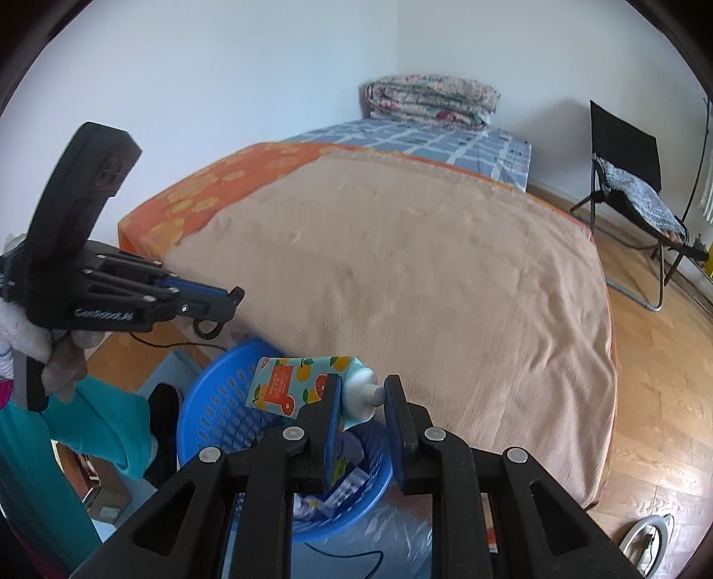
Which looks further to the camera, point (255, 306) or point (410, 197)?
point (410, 197)

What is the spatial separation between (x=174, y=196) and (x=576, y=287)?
954mm

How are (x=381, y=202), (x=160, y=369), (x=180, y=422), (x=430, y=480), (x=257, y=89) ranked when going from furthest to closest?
(x=257, y=89) → (x=160, y=369) → (x=381, y=202) → (x=180, y=422) → (x=430, y=480)

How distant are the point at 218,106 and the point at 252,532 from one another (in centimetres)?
113.8

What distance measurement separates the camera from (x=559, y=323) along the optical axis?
264 millimetres

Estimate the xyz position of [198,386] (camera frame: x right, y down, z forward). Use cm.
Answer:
(-19.7, 9.6, 28.6)

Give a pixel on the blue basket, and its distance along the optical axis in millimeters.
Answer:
(214, 401), 314 millimeters

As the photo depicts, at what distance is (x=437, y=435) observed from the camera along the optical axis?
0.07 m

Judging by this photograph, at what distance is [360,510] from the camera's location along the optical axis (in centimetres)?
20.0

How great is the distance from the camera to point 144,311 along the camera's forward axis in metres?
0.11

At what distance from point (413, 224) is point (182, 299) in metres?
0.33

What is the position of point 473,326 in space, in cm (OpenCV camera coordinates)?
(12.0, 1.8, 26.8)

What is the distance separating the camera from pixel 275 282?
316mm

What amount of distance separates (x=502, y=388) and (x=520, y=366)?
34 mm

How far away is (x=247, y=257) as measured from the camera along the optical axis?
1.148ft

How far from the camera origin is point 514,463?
0.06m

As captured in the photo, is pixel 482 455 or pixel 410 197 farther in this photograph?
pixel 410 197

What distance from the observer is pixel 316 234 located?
375 mm
